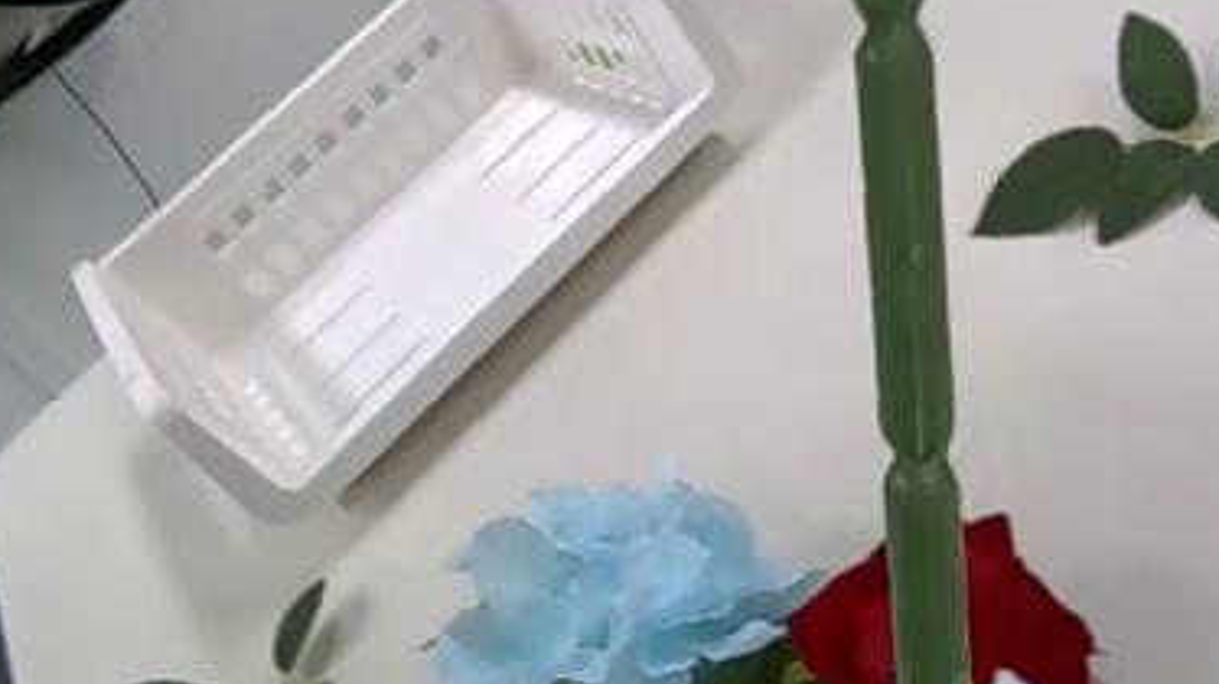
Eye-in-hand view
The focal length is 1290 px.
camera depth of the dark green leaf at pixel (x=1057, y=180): 568 mm.
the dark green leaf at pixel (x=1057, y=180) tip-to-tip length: 66 mm.
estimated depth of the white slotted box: 879 mm.
